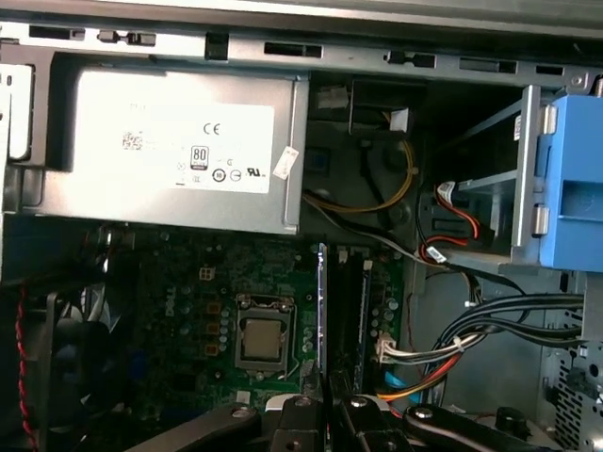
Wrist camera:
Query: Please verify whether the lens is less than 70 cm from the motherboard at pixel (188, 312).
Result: yes
